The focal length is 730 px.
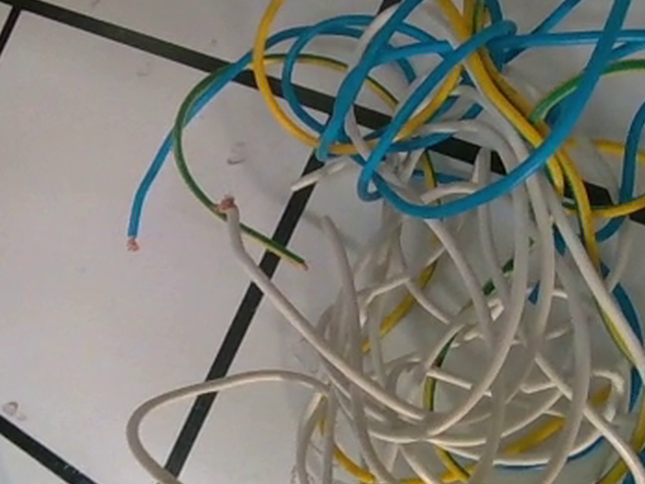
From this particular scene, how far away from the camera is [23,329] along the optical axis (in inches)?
6.77

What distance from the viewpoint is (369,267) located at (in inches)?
5.93

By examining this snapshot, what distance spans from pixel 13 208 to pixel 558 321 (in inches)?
5.12

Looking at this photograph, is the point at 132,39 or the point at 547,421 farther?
the point at 132,39

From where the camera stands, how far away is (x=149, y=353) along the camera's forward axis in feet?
0.53

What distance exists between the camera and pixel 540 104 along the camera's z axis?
139 millimetres

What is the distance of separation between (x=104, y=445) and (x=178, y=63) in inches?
3.59

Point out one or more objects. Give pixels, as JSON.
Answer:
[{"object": "cables", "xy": [477, 232]}]

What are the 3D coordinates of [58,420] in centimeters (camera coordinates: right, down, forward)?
(-6.2, 4.2, 16.4)

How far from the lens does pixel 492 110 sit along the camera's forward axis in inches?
5.07

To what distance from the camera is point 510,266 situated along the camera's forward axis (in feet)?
0.47

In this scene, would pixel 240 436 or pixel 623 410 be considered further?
pixel 240 436

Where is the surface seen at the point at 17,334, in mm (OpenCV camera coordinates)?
(-75, 23, 172)

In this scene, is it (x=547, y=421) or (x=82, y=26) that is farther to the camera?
(x=82, y=26)

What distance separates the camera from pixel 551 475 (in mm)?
128

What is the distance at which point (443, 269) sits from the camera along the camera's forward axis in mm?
148

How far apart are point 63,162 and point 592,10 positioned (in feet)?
0.40

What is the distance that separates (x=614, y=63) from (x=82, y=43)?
0.12 m
